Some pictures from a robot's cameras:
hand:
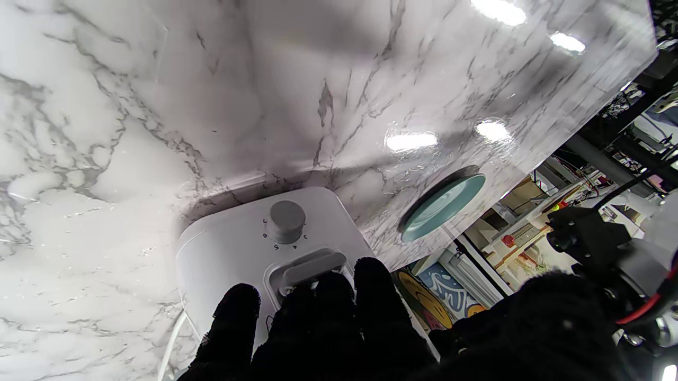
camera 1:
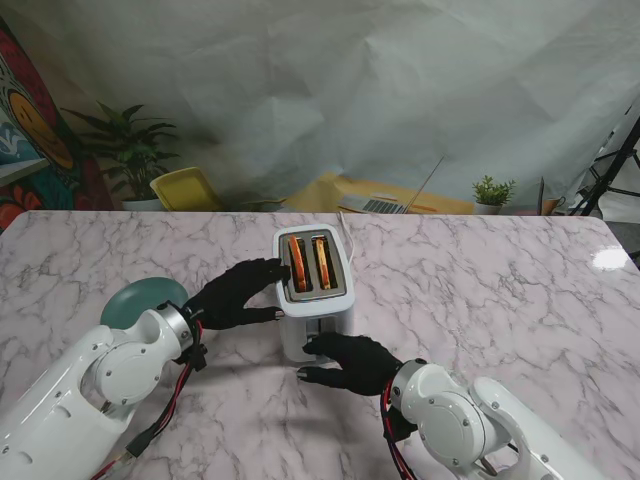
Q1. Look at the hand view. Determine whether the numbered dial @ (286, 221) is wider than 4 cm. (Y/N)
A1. N.

